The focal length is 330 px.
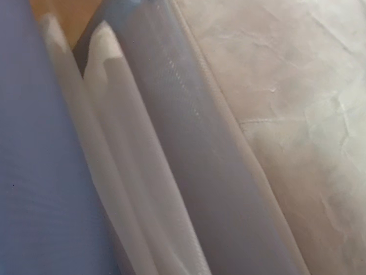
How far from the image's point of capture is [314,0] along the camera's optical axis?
0.144 metres

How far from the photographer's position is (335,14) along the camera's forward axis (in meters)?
0.147

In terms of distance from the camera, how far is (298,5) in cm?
14.5

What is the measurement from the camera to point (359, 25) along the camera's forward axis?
0.492 ft

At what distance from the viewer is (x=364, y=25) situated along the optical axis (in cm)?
15.0

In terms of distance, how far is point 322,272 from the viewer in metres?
0.187

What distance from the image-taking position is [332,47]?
157 millimetres

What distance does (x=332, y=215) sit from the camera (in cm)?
17.8

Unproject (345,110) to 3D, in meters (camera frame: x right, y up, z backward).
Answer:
(0.066, 0.010, -0.169)

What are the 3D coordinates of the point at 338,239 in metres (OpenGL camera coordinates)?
(0.070, -0.046, -0.178)

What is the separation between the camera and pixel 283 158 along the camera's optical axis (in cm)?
19.1
